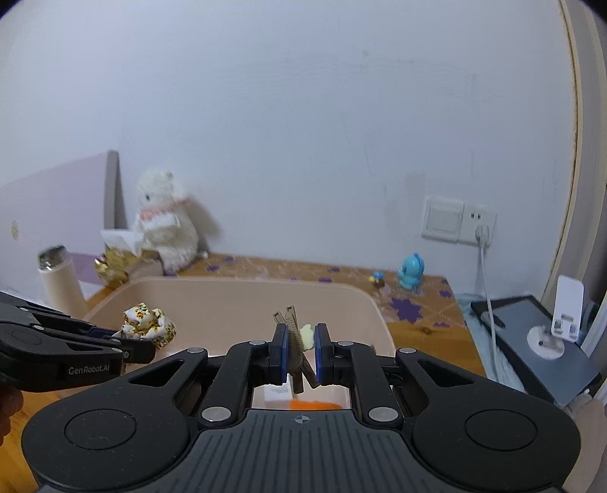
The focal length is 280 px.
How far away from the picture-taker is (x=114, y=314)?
271 millimetres

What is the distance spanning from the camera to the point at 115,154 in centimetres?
61.1

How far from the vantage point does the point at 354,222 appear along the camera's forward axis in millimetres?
586

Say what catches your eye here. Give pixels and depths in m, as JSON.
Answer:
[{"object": "basket", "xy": [235, 292], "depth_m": 0.318}]

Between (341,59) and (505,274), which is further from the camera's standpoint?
(505,274)

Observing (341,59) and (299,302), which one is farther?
(341,59)

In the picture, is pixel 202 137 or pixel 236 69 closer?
pixel 236 69

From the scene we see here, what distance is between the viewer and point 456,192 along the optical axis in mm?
511

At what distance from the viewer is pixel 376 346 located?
252mm

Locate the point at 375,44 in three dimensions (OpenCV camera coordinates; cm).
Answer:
(14.4, -43.5, 41.7)

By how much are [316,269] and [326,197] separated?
0.154 meters

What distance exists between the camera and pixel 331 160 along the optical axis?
1.778 feet

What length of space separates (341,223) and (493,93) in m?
0.450

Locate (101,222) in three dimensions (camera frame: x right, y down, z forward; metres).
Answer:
(-0.544, -0.118, 0.621)

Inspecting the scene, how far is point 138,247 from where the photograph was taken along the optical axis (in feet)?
1.630

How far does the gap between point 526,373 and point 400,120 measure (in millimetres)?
527

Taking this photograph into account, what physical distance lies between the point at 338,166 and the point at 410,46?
30.5 centimetres

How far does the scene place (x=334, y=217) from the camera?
1.940 feet
